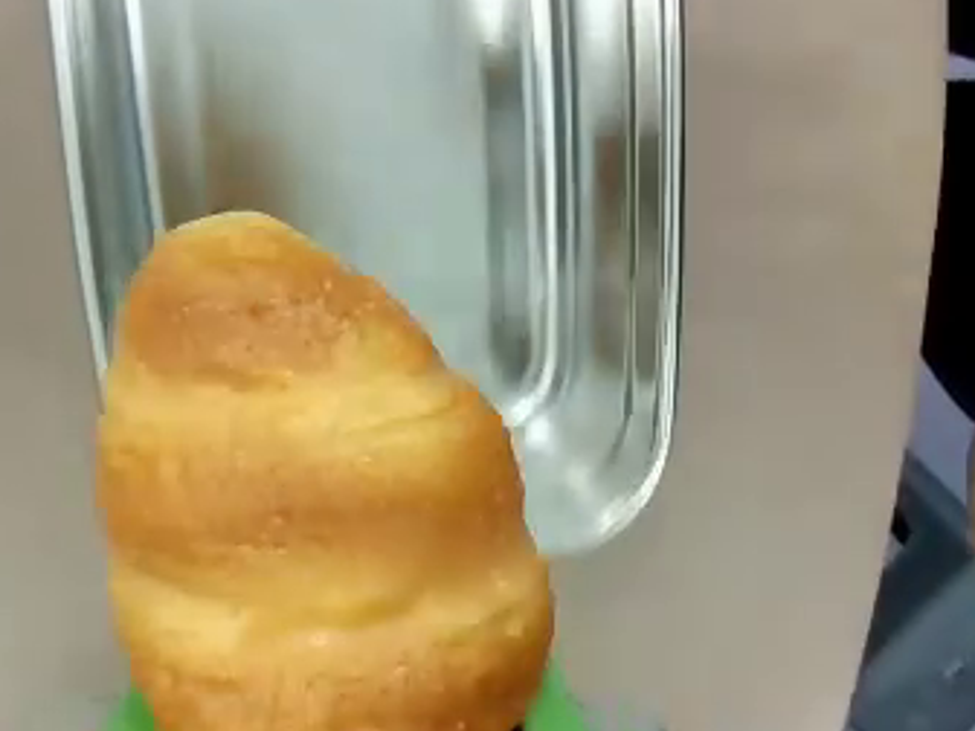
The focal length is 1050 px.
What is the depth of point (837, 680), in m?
0.357
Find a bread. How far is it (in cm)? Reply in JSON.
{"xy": [329, 570], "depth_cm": 9.8}
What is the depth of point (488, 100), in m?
0.263
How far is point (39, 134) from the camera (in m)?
0.248
